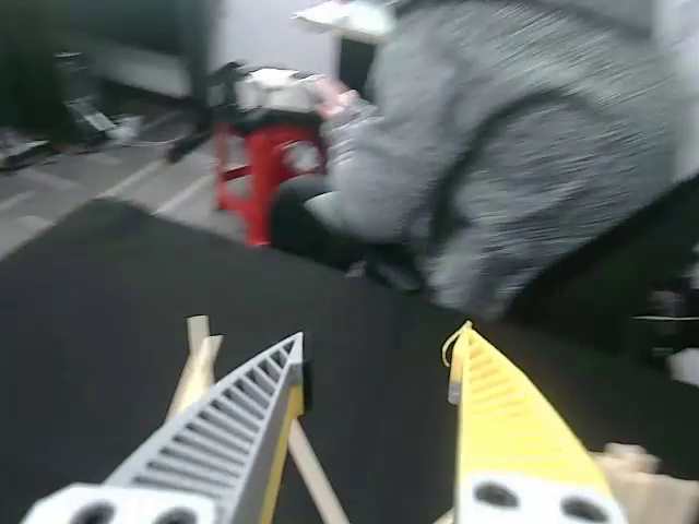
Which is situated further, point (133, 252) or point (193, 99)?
point (193, 99)

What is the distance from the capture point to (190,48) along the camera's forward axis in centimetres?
203.1

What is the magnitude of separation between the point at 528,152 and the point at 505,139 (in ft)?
0.080

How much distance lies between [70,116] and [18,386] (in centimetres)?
192.8

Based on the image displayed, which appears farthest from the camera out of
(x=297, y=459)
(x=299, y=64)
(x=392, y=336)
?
(x=299, y=64)

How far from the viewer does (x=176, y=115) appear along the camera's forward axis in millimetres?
2364

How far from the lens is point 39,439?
356mm

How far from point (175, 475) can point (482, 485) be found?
50mm

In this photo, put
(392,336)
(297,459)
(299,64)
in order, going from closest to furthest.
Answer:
(297,459), (392,336), (299,64)

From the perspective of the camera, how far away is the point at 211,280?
1.642 feet

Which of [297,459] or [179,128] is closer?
[297,459]

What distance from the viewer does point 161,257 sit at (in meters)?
0.516

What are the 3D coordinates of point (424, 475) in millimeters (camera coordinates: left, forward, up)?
(-64, 370, -163)

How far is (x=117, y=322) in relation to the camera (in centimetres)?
44.5

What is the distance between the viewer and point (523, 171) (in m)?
0.479

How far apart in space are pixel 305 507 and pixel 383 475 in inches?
2.45

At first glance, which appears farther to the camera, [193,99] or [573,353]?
[193,99]

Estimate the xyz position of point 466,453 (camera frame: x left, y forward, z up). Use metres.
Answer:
(-0.023, 0.087, -0.035)

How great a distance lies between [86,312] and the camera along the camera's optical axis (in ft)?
1.472

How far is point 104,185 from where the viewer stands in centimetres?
189.6

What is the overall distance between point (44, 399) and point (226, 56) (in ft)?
6.329

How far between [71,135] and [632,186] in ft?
6.994

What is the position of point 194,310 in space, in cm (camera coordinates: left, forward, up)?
(13.4, 46.7, -5.1)
